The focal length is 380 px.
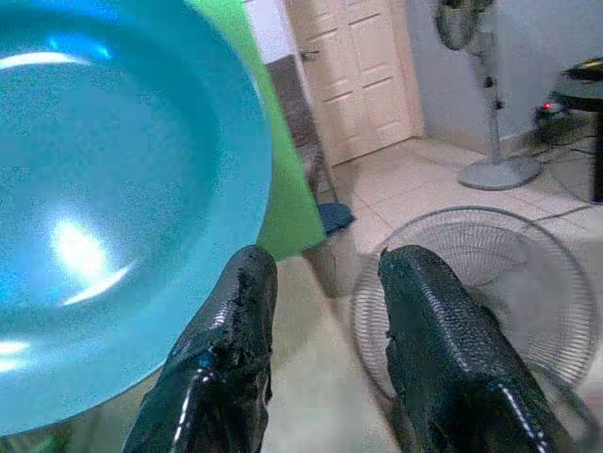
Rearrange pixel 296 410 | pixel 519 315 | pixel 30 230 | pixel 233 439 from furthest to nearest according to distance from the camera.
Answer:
pixel 519 315 > pixel 296 410 > pixel 30 230 > pixel 233 439

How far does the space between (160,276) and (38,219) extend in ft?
0.193

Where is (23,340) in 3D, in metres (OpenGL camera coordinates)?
(-0.113, -0.047, -0.155)

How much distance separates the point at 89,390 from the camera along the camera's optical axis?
14.1 centimetres

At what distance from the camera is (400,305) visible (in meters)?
0.083

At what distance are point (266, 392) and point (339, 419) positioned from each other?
188 mm

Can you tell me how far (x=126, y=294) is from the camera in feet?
0.543

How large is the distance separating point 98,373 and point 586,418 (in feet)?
3.168

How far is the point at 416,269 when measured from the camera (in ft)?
0.267

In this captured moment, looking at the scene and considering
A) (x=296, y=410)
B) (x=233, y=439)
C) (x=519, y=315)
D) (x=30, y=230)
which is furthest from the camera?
(x=519, y=315)

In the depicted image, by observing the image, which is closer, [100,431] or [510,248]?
[100,431]

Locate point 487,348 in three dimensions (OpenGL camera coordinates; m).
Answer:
(0.029, -0.020, -0.060)

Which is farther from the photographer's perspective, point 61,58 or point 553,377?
point 553,377

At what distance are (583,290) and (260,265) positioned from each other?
785mm

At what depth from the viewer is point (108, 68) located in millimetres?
185

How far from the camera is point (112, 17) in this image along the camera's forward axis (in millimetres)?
175

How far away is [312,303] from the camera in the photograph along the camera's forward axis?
0.341 metres

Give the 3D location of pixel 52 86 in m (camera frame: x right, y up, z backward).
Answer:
(-0.116, 0.064, -0.178)

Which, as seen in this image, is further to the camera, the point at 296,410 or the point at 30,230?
the point at 296,410

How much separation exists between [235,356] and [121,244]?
0.436 feet

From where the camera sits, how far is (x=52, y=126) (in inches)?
6.89

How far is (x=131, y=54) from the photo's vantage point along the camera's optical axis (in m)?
0.184

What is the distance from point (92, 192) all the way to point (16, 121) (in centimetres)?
4.6
